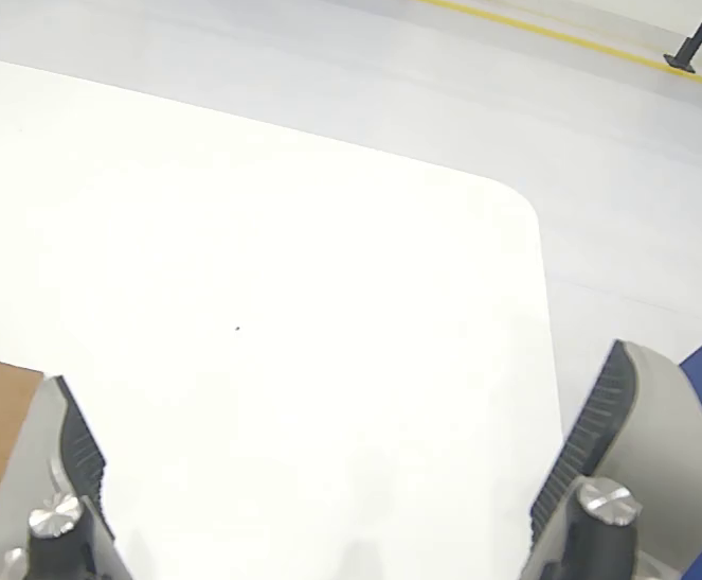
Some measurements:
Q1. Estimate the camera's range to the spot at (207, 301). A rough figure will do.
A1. around 14 inches

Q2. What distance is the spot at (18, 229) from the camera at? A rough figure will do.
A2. around 15 inches

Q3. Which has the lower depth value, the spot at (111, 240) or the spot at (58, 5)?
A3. the spot at (111, 240)

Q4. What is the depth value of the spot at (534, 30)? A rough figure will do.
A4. around 115 inches

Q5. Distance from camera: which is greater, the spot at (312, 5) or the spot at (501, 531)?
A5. the spot at (312, 5)

